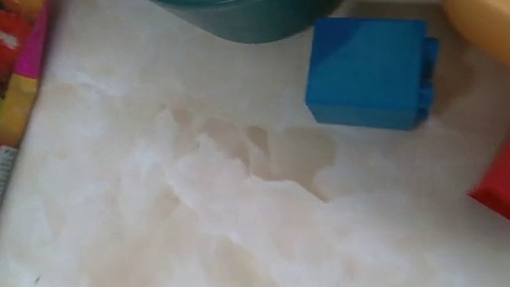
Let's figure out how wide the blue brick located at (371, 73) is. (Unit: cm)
4.4 centimeters
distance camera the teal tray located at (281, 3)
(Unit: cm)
I'd estimate 16.3 centimeters.
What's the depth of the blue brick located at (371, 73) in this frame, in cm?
Depth: 17.0 centimeters.
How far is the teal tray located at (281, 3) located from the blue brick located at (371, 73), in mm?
Roughly 39 millimeters.
